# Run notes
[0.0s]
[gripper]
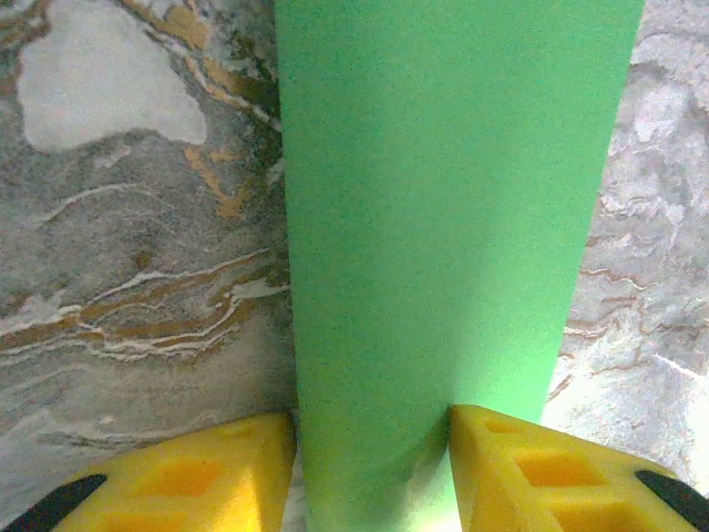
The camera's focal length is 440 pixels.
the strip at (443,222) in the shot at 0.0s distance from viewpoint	3.2 inches
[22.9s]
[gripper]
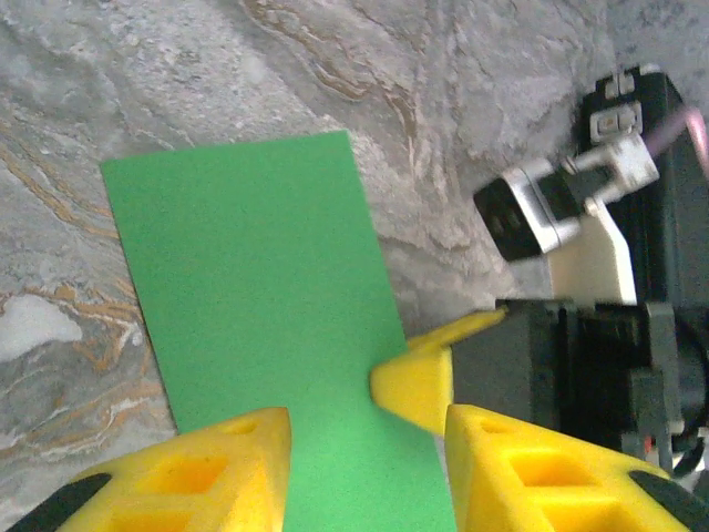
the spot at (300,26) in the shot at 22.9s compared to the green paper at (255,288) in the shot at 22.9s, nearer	the green paper at (255,288) in the shot at 22.9s
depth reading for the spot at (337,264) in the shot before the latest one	3.0 inches
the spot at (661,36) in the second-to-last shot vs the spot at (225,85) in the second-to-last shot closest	the spot at (225,85) in the second-to-last shot
